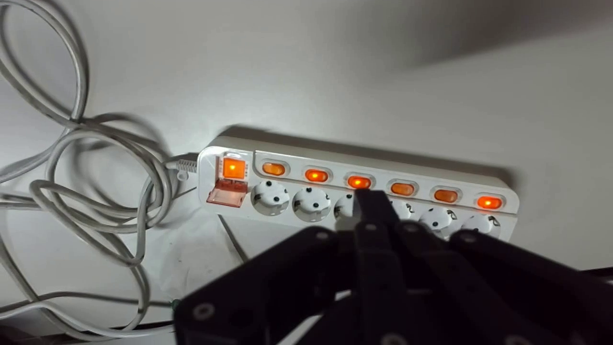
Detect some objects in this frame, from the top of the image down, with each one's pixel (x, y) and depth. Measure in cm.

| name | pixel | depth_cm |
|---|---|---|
| white power strip | [300, 187] | 34.7 |
| white electrical cable | [117, 233] | 42.2 |

